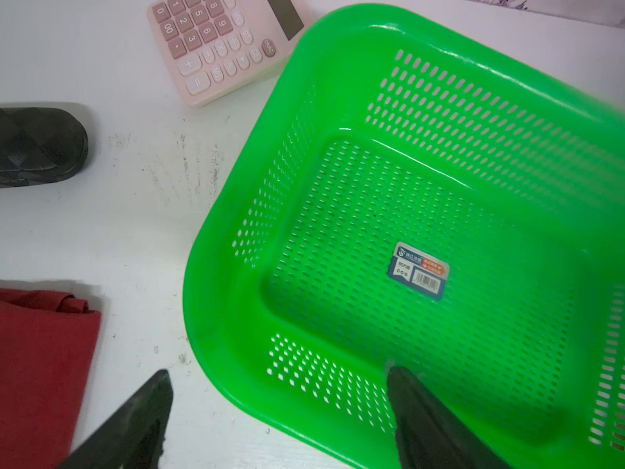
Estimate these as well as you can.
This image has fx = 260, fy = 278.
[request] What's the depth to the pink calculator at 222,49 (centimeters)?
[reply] 24.7cm
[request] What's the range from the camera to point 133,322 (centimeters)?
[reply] 21.3cm
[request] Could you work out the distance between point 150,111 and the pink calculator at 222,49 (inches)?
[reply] 3.6in
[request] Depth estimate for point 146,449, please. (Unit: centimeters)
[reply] 7.5cm
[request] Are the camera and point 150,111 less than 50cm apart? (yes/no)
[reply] Yes
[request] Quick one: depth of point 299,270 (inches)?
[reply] 9.3in
